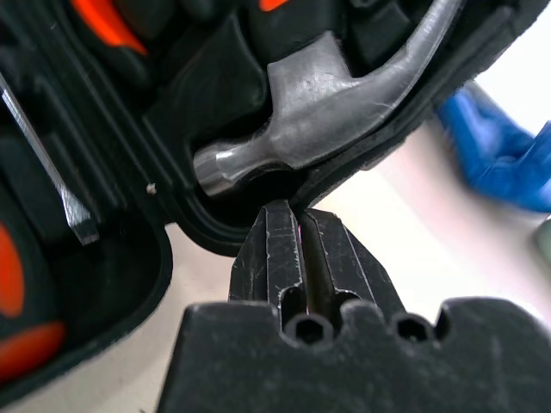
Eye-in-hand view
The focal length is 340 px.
[request] How far does the camera sit from the point at (96, 85)?
[reply] Roughly 5.0 inches.
[request] From the camera's point of view, which is nearer: the point at (492, 292) or the point at (138, 170)?
[reply] The point at (138, 170) is closer to the camera.
[request] How far apart are the point at (293, 47) and the point at (138, 170) in real space, point to point?
[reply] I get 2.7 inches.
[request] Along the viewing direction, how far away is the hammer @ (343, 102)?
[reply] It's 3.8 inches away.
